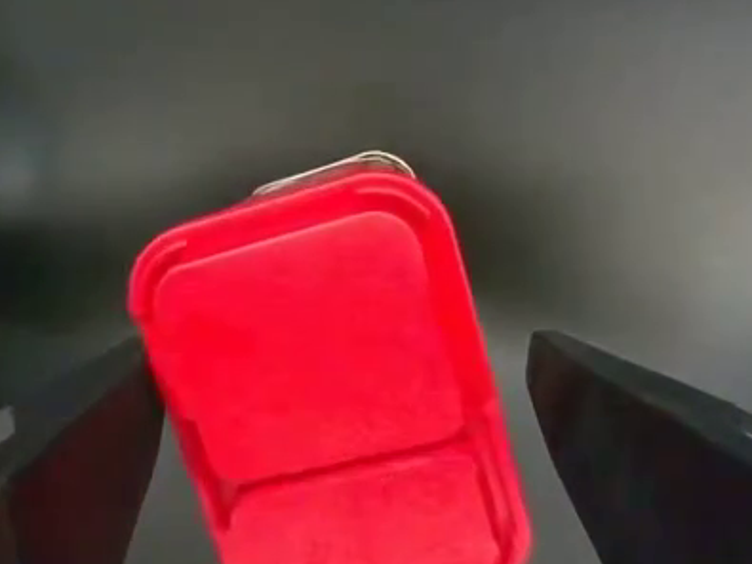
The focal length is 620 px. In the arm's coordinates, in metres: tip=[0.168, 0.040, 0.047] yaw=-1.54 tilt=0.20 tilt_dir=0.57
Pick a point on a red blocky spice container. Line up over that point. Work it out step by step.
Red blocky spice container: at (303, 309)
Spot straight below the gripper: (351, 355)
Error right in the picture ≈ -0.006 m
Error up in the picture ≈ 0.014 m
Picture right, in the arm's axes = (cos(yaw), sin(yaw)) = (cos(-1.54), sin(-1.54)) = (0.031, -1.000)
Picture up, in the arm's axes = (-sin(yaw), cos(yaw)) = (1.000, 0.031)
Move = error right × picture right + error up × picture up = -0.006 × (0.031, -1.000) + 0.014 × (1.000, 0.031) = (0.014, 0.006) m
New position = tip + move = (0.168, 0.040) + (0.014, 0.006) = (0.182, 0.046) m
Distance to move = √(0.014² + 0.006²) = 0.015 m
Lined up before the move (within 0.02 m)? 0.015 < 0.02, so yes
